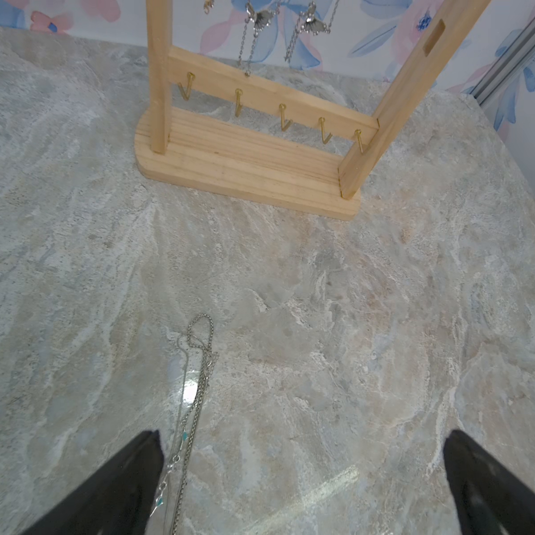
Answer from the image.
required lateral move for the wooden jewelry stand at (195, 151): left
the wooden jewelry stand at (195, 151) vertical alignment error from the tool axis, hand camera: up 53 mm
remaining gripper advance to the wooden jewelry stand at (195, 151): 270 mm
